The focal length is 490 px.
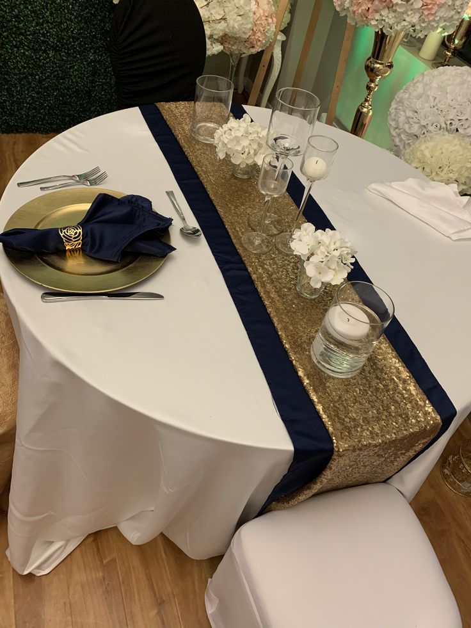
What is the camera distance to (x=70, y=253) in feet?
3.11

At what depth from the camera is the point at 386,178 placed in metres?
1.41

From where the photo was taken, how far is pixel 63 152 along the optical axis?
1221 millimetres

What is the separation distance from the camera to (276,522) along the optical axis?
0.92 metres

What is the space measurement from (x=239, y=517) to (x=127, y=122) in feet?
3.50

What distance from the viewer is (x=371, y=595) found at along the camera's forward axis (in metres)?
0.87

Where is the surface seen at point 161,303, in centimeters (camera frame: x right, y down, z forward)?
(-14, -2, 92)

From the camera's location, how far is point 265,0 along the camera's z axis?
6.65 feet

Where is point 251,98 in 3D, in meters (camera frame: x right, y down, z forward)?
(0.08, -1.15, 2.63)

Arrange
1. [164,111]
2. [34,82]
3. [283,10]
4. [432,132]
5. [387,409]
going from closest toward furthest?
[387,409]
[164,111]
[432,132]
[283,10]
[34,82]

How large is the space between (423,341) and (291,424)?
36cm

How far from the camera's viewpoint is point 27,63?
2.62 m

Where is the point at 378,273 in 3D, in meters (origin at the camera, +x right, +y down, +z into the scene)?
(0.32, -0.09, 1.11)

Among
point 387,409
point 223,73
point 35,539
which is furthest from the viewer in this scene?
point 223,73

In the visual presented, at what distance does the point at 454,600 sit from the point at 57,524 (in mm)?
866

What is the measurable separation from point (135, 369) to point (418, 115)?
4.94 ft

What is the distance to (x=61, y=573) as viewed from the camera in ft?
4.15

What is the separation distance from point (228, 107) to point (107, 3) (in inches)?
66.5

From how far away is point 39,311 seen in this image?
2.79ft

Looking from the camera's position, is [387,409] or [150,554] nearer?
[387,409]

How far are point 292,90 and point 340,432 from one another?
0.77m

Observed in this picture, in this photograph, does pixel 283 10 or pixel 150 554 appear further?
pixel 283 10
